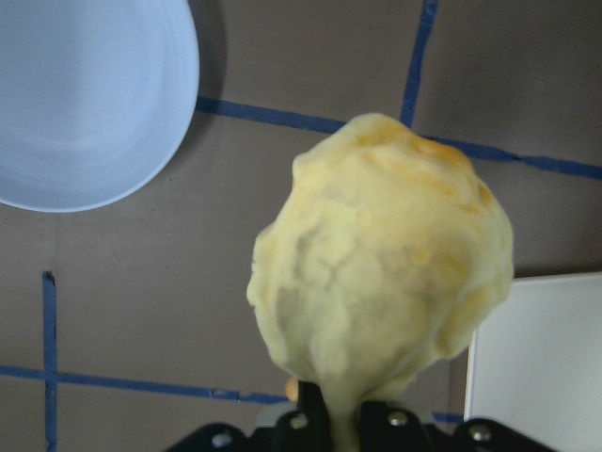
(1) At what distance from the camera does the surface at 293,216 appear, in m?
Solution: 0.219
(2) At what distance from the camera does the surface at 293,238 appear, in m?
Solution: 0.211
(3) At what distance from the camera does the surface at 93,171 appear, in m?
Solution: 0.309
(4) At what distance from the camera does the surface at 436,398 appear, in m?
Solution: 0.394
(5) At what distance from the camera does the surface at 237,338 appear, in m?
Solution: 0.363
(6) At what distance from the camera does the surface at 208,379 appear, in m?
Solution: 0.375
